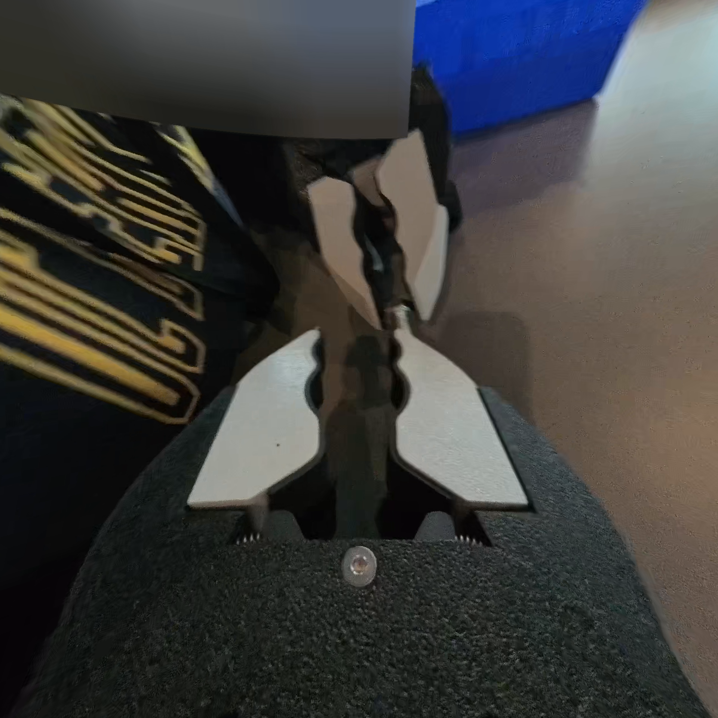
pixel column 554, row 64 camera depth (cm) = 26.7
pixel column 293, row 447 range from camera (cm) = 7.3
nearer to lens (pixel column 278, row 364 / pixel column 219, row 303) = pixel column 278, row 364
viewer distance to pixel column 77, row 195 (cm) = 13.3
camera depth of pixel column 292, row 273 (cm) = 25.7
